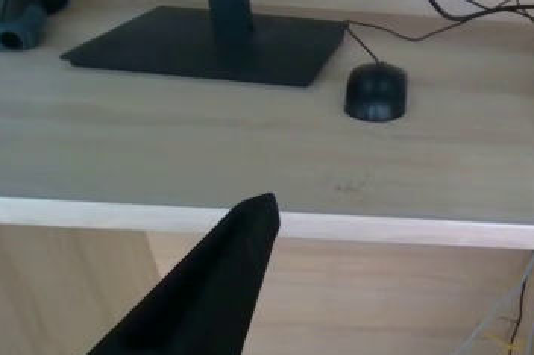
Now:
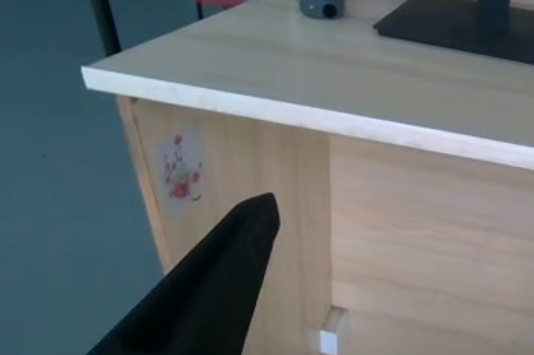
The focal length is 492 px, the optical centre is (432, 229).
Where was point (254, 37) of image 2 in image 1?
out of view
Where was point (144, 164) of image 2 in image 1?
out of view
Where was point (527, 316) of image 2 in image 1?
[392, 333]
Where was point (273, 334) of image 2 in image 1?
out of view
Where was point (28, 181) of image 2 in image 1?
out of view
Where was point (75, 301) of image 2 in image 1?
out of view
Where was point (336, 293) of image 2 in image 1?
hidden
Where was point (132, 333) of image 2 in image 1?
on the gripper
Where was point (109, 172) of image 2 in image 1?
out of view
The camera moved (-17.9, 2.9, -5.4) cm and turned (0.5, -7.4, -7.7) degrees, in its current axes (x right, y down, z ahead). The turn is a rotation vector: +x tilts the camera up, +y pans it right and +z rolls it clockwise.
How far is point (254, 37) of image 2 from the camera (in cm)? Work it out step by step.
Match in image 1: out of view, so can't triangulate
Depth ~ 48.0 cm
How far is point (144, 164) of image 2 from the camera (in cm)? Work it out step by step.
Match in image 1: out of view, so can't triangulate
Depth ~ 47.0 cm
